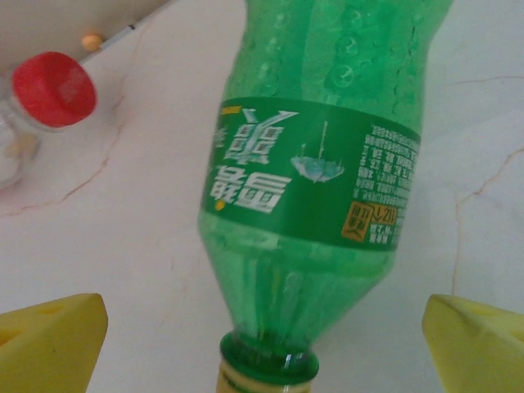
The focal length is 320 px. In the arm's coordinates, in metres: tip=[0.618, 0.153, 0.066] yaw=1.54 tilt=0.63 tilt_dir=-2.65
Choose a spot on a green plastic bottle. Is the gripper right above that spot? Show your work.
Green plastic bottle: pixel (319, 164)
Going straight down, the gripper lands at: (265, 311)
Error right in the image: about 0.020 m
Error up in the image: about 0.040 m
Image right, in the arm's axes = (cos(yaw), sin(yaw)) = (cos(1.54), sin(1.54)) = (0.031, 1.000)
Image up, in the arm's axes = (-sin(yaw), cos(yaw)) = (-1.000, 0.031)
Move = error right * image right + error up * image up = 0.020 * (0.031, 1.000) + 0.040 * (-1.000, 0.031) = (-0.039, 0.021) m
Goal = tip + move = (0.618, 0.153) + (-0.039, 0.021) = (0.579, 0.174) m
Length of the move = sqrt((-0.039)^2 + 0.021^2) = 0.044 m
Lined up (within 0.02 m)? 0.044 >= 0.02, so no
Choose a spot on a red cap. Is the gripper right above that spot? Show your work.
Red cap: pixel (51, 89)
Going straight down, the gripper lands at: (265, 311)
Error right in the image: about -0.092 m
Error up in the image: about 0.079 m
Image right, in the arm's axes = (cos(yaw), sin(yaw)) = (cos(1.54), sin(1.54)) = (0.031, 1.000)
Image up, in the arm's axes = (-sin(yaw), cos(yaw)) = (-1.000, 0.031)
Move = error right * image right + error up * image up = -0.092 * (0.031, 1.000) + 0.079 * (-1.000, 0.031) = (-0.082, -0.090) m
Goal = tip + move = (0.618, 0.153) + (-0.082, -0.090) = (0.536, 0.063) m
Length of the move = sqrt((-0.082)^2 + (-0.090)^2) = 0.122 m
Lined up (within 0.02 m)? 0.122 >= 0.02, so no
